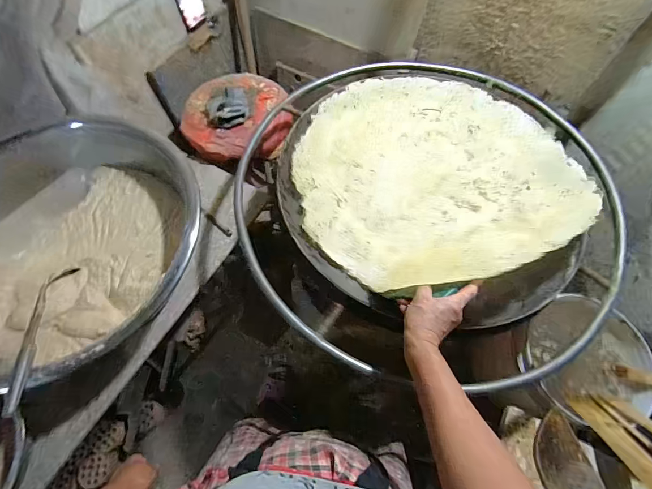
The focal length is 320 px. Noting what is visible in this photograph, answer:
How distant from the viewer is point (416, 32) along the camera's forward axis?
0.90m

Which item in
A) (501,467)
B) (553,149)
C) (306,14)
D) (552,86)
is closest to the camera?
(501,467)

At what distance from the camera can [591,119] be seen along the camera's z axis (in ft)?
2.86

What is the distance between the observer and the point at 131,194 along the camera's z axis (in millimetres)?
818

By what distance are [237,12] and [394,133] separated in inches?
32.99

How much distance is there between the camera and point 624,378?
0.71 meters

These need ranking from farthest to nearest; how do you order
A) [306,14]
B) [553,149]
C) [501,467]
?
[306,14], [553,149], [501,467]

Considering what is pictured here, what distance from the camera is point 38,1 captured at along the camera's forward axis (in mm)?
701

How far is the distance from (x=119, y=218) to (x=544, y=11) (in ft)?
3.82

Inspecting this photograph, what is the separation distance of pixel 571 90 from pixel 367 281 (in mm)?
813

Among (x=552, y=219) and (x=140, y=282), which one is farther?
(x=140, y=282)

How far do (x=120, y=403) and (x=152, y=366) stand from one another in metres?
0.15

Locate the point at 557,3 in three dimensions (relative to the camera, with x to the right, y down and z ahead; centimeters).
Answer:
(55.3, -57.8, 77.1)

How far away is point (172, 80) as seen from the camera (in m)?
1.07

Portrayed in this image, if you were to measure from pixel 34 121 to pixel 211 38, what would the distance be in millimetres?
598

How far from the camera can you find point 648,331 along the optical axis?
0.83m

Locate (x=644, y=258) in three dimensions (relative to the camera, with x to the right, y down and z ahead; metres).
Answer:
(0.802, 0.036, 0.812)

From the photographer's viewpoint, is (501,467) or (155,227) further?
(155,227)

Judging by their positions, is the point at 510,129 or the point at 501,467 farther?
the point at 510,129

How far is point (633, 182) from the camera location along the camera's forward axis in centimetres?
80.8

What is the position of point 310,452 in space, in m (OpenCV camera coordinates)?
(-0.019, 0.260, 0.404)

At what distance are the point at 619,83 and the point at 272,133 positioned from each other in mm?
896

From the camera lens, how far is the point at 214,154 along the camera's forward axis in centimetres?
92.9
